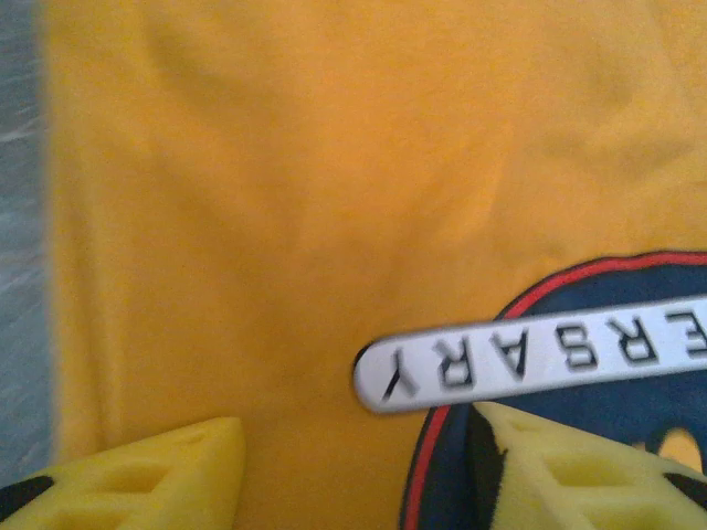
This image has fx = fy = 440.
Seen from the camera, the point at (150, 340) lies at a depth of 10 cm.
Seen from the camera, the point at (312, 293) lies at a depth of 11 cm.
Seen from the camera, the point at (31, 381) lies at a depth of 9 cm.
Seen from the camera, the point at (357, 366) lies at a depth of 10 cm.
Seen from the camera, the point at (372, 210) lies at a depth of 11 cm.
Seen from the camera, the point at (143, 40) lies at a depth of 11 cm.
